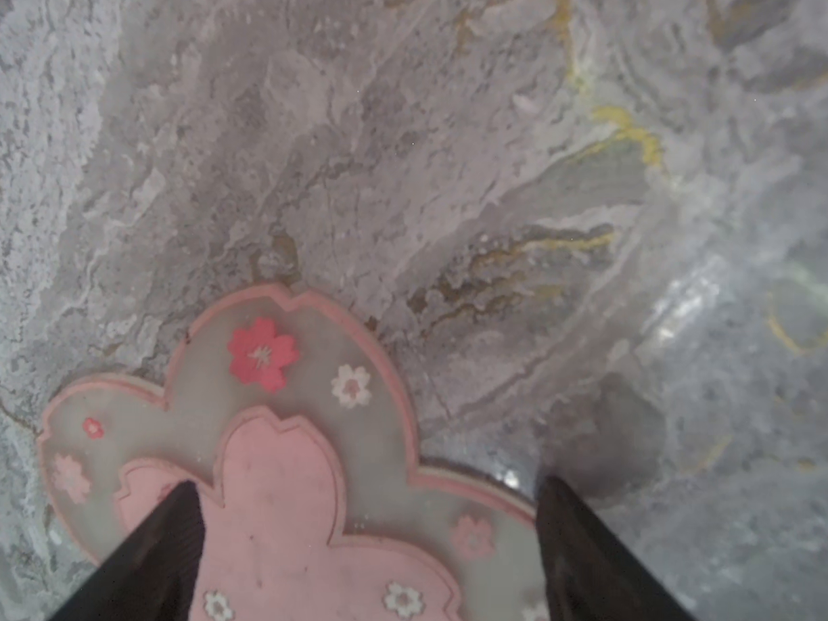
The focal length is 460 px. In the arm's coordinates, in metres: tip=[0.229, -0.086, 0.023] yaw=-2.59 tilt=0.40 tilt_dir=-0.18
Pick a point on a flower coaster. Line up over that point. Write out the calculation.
Flower coaster: pixel (372, 556)
Spot straight below the gripper: (378, 461)
Offset right in the image ~ -0.001 m
Offset up in the image ~ -0.026 m
Image right, in the arm's axes = (cos(yaw), sin(yaw)) = (cos(-2.59), sin(-2.59)) = (-0.852, -0.524)
Image up, in the arm's axes = (-sin(yaw), cos(yaw)) = (0.524, -0.852)
Move = offset right * image right + offset up * image up = -0.001 * (-0.852, -0.524) + (-0.026) * (0.524, -0.852) = (-0.013, 0.023) m
Goal = tip + move = (0.229, -0.086) + (-0.013, 0.023) = (0.216, -0.063) m
Length of the move = sqrt((-0.013)**2 + 0.023**2) = 0.026 m
Lined up already (within 0.02 m)? 0.026 >= 0.02, so no
